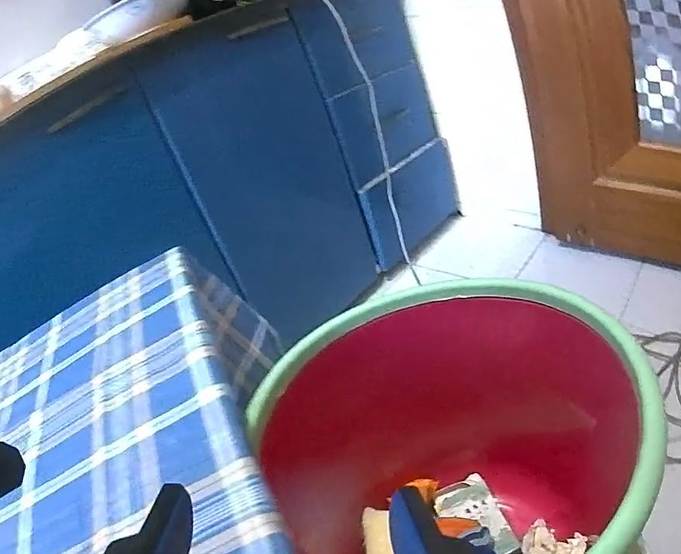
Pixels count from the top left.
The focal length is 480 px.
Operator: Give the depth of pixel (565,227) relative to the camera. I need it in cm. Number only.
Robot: 119.1
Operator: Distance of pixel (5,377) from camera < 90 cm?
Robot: yes
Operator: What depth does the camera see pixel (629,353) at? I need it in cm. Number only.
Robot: 22.6
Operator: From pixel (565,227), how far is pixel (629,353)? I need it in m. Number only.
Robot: 1.078
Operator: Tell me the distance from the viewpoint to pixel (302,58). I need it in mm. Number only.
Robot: 971
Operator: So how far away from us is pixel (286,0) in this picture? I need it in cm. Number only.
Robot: 90.7
